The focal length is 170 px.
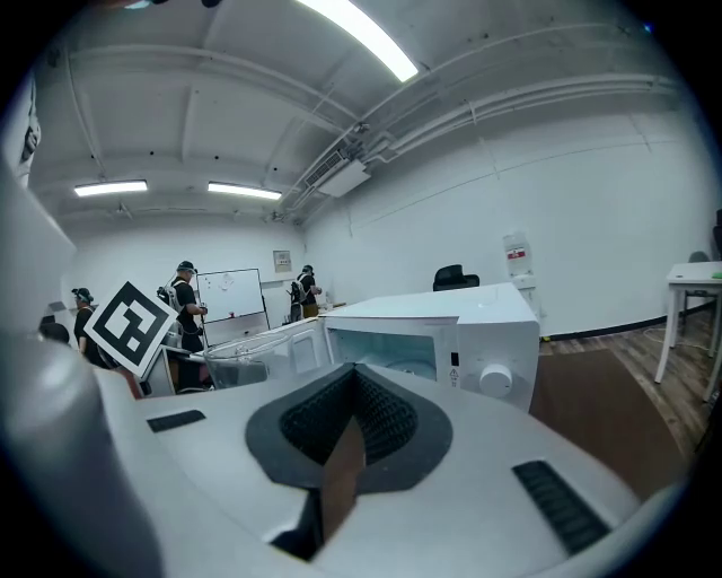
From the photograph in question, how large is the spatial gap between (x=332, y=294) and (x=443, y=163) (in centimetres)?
333.6

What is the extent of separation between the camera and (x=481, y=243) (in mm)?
1850

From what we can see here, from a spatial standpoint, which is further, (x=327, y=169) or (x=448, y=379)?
(x=327, y=169)

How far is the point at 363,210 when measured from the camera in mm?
3075

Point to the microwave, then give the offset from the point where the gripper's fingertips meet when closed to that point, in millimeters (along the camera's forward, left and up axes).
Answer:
(474, 339), offset (71, -145, -12)

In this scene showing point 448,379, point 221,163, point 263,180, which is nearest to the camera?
point 448,379

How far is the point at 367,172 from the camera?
261.2 centimetres

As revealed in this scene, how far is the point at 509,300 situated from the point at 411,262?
2.446m

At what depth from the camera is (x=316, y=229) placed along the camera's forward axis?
4.133 metres

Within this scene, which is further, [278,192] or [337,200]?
[337,200]

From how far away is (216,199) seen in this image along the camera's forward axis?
2.623 m

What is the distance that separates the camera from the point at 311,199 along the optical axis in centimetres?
376.4

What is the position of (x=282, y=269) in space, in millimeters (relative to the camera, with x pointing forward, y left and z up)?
(4115, 1943, 408)

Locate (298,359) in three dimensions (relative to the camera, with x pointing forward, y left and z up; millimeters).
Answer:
(385, 148, -182)

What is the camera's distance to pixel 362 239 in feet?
10.386

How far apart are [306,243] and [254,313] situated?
2.303m

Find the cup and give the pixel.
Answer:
[243,360]

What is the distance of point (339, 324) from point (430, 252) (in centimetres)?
228.8

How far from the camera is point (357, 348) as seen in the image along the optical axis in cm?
52.6
